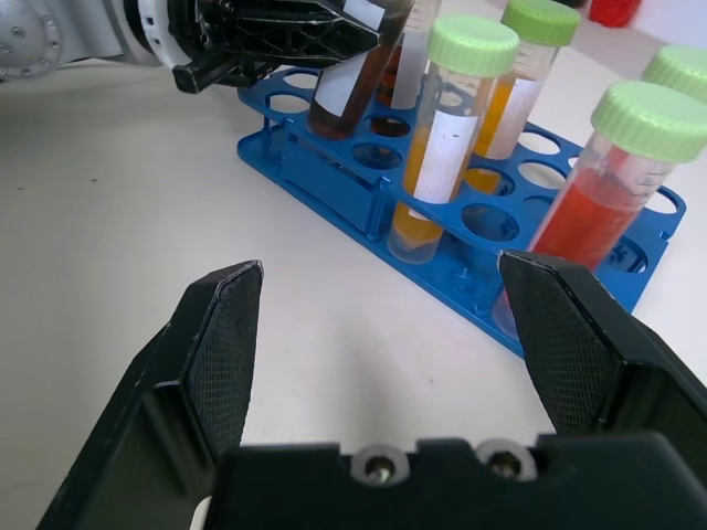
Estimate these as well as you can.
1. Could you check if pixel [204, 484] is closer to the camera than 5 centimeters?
no
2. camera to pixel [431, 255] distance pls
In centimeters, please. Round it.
23 centimeters
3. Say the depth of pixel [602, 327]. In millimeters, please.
67 millimeters
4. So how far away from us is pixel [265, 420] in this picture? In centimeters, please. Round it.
17 centimeters
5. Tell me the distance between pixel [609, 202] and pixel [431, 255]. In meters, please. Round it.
0.10 meters
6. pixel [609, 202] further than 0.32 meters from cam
no
